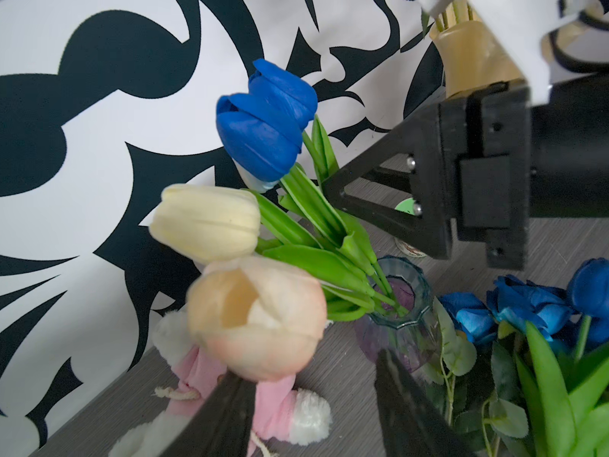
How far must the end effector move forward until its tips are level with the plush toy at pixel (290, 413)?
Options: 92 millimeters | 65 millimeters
92 millimeters
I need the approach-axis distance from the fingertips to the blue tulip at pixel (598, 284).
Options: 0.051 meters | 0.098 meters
0.098 meters
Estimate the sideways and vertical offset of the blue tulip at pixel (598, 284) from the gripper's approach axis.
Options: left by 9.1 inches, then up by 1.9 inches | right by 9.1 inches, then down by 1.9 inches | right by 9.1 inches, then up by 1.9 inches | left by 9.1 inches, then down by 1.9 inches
right by 9.1 inches, then down by 1.9 inches
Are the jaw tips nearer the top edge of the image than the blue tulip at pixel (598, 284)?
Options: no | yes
no
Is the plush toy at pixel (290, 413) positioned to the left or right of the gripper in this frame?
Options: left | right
left
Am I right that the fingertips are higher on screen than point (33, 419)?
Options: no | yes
yes
